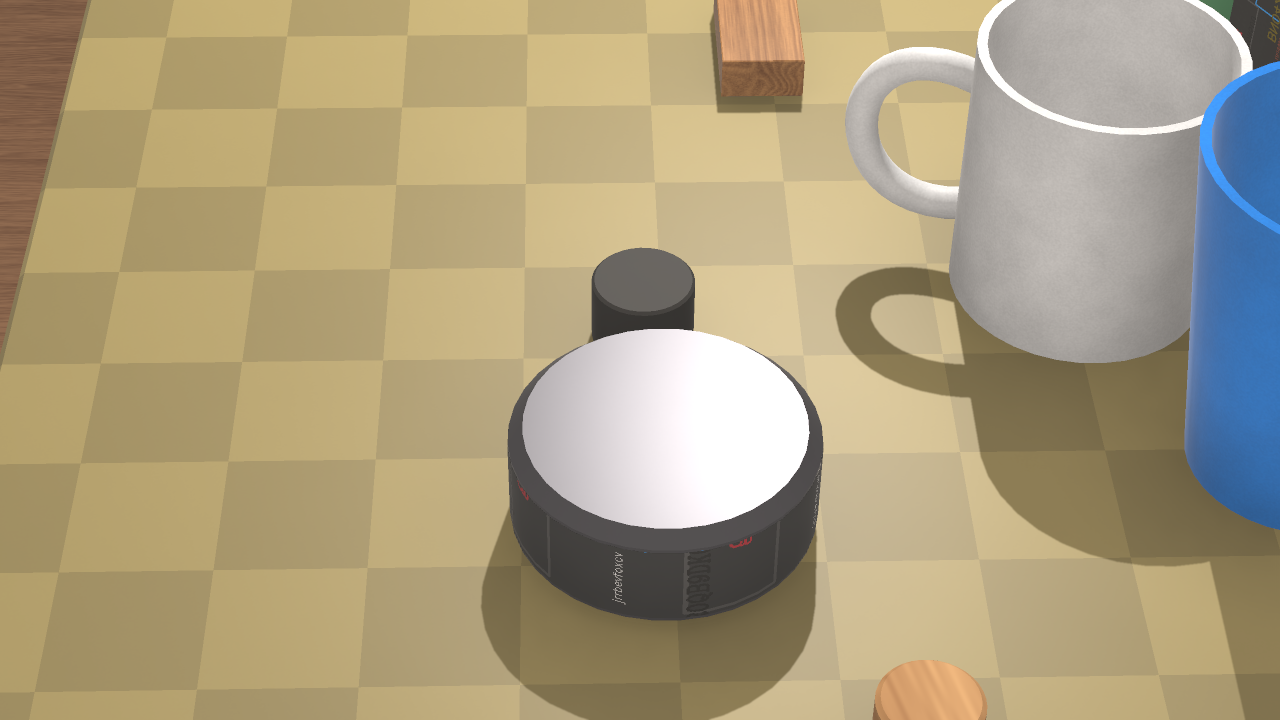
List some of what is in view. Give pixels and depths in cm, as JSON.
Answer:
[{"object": "block", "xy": [759, 47], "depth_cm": 81.2}, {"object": "can", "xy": [664, 474], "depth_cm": 63.5}]

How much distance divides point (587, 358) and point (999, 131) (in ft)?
0.440

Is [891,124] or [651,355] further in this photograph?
[891,124]

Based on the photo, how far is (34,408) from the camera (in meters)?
0.702

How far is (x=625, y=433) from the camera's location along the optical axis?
2.121 feet

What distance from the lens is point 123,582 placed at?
2.141 feet

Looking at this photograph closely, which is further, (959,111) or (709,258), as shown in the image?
(959,111)

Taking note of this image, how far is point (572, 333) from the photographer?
72.8 centimetres

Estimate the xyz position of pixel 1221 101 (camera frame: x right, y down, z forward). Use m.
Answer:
(0.153, -0.068, 0.636)

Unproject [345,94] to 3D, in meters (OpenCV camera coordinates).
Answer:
(-0.099, -0.089, 0.815)

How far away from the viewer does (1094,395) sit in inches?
27.96

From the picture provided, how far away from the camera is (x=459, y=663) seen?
633mm

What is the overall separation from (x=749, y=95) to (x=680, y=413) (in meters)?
0.196

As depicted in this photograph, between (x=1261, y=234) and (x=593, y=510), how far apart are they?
0.182m

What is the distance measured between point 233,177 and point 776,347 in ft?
0.622

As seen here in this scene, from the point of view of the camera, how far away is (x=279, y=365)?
71.6 centimetres

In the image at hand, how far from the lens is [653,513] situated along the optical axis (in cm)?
62.5

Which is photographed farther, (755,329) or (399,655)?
(755,329)
